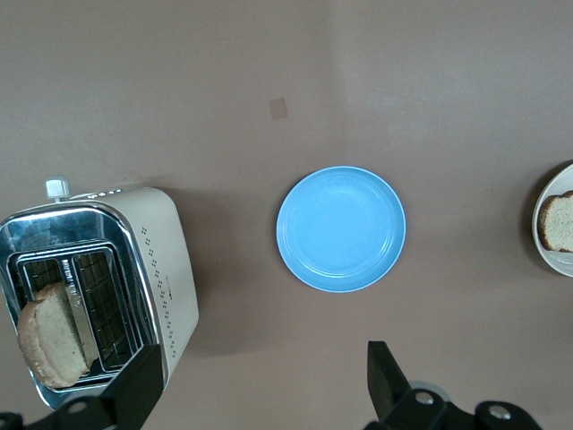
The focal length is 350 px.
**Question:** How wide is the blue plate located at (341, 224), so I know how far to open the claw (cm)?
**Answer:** It measures about 19.7 cm.

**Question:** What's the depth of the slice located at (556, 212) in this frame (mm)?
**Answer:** Roughly 534 mm from the viewpoint.

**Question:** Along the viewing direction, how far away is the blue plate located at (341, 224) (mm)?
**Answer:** It's 544 mm away.

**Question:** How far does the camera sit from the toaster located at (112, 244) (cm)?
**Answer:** Looks like 36.2 cm.

